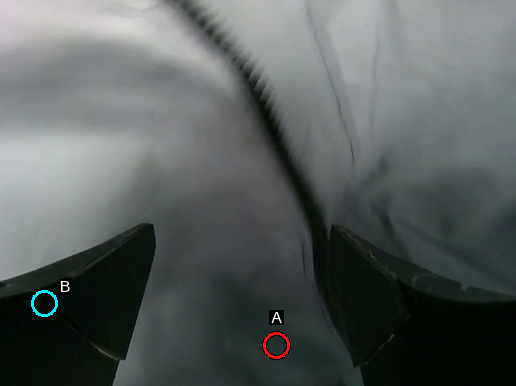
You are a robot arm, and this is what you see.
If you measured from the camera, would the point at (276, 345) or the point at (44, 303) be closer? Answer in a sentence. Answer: For the point at (276, 345) versus the point at (44, 303), closer to the camera is the point at (44, 303).
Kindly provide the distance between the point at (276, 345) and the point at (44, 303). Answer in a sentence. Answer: The Euclidean distance from the point at (276, 345) to the point at (44, 303) measures 7.8 in.
